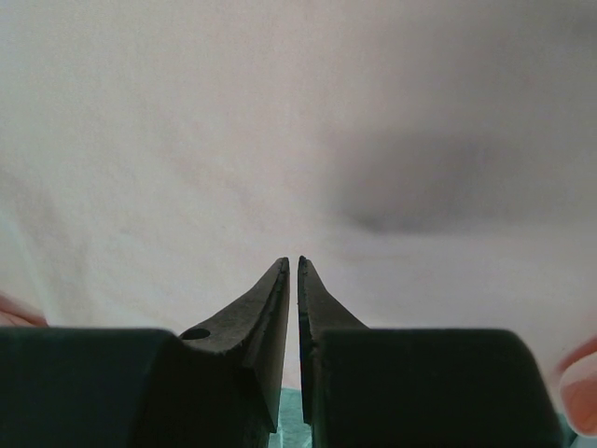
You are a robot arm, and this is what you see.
Of the spot at pixel (509, 107) and the spot at pixel (95, 147), the one with the larger depth is the spot at pixel (95, 147).
The segment joining the spot at pixel (95, 147) and the spot at pixel (423, 238) has a length of 167 mm.
The spot at pixel (198, 245) appears at a camera distance of 197 mm.
The 3D distance between the spot at pixel (369, 218) and the spot at pixel (87, 254) comes to 159 mm.
